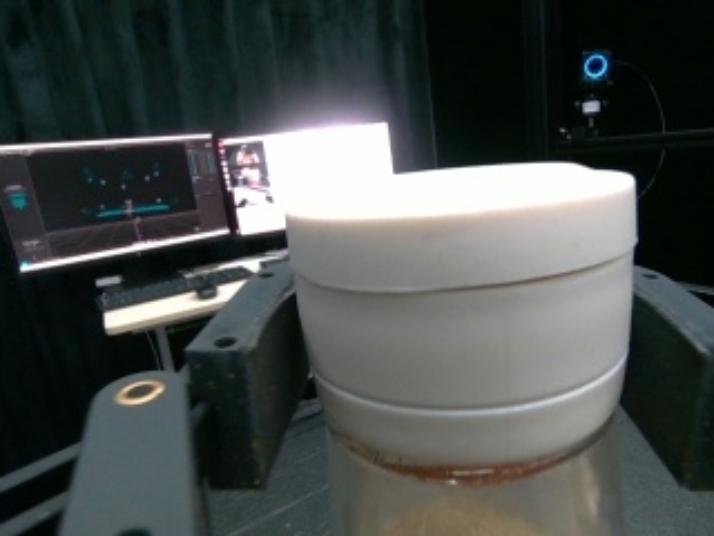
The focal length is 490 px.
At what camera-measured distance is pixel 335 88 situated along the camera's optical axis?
6.139 feet

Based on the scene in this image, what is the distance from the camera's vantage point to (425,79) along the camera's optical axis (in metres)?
2.01

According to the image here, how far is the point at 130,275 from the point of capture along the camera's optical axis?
155.8cm

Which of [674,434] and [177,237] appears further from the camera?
[177,237]

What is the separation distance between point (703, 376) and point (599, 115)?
4.318 ft

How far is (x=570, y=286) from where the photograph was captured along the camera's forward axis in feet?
0.20

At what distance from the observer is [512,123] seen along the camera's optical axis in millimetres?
1464

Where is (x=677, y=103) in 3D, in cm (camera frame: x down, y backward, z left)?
(-37.5, -103.3, -72.9)

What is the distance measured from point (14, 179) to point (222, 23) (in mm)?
821

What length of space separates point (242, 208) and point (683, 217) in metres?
1.25

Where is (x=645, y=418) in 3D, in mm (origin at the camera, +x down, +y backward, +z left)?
(25, -77, -49)

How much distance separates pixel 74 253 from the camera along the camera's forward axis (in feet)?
4.70

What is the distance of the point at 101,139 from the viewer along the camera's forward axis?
1430 millimetres

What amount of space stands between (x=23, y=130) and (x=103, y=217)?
14.69 inches

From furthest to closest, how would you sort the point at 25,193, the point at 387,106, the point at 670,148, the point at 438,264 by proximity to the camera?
1. the point at 387,106
2. the point at 25,193
3. the point at 670,148
4. the point at 438,264

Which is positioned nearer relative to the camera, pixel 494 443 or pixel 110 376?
pixel 494 443

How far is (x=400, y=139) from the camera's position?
2.00 meters

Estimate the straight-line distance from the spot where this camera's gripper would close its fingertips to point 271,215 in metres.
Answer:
1.57

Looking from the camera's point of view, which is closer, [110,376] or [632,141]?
[632,141]

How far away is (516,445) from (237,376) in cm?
4.0

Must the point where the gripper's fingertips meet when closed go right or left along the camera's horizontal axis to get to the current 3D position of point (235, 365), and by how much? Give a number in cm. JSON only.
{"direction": "left", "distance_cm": 3.8}

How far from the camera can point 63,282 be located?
5.187 ft

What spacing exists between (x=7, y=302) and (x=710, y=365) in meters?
1.82

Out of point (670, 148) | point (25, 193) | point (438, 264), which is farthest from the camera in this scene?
point (25, 193)

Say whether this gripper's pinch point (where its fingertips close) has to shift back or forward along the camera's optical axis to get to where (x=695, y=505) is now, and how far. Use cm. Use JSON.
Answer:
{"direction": "forward", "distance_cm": 4.8}

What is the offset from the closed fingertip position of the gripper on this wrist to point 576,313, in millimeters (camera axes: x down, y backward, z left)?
(-2, 51, -8)

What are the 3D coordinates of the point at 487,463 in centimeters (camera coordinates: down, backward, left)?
(2.7, -6.4, -1.8)
